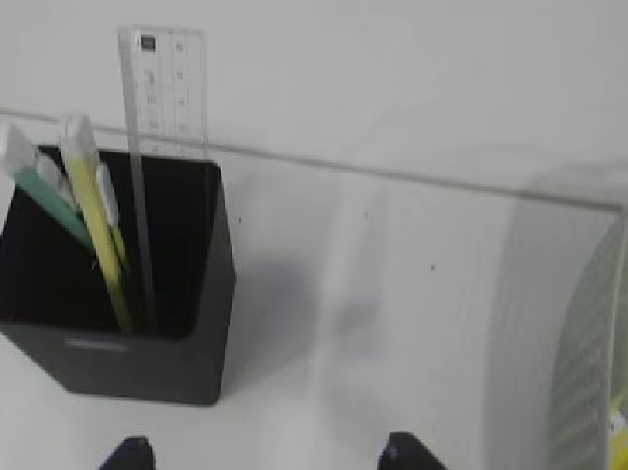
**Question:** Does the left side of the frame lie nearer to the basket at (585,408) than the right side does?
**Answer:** no

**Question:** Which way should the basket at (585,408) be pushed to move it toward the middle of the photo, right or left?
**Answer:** left

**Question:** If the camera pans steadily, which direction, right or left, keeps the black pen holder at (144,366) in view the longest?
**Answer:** left

